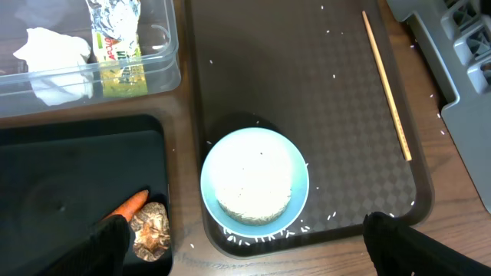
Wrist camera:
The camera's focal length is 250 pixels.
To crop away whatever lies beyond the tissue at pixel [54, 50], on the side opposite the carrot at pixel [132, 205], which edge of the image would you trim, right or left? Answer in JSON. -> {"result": "left"}
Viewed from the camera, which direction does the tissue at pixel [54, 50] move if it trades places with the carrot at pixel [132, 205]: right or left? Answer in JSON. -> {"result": "right"}
